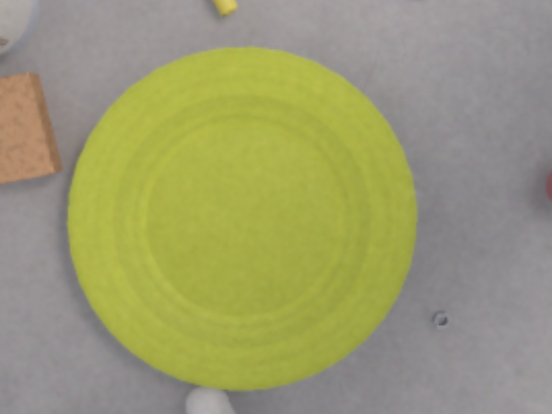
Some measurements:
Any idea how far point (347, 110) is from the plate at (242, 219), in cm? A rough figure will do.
9
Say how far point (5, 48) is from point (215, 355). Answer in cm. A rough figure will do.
21
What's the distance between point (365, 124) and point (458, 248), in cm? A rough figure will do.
10
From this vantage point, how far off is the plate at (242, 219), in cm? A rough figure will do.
37
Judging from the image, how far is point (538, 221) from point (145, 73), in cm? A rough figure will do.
25
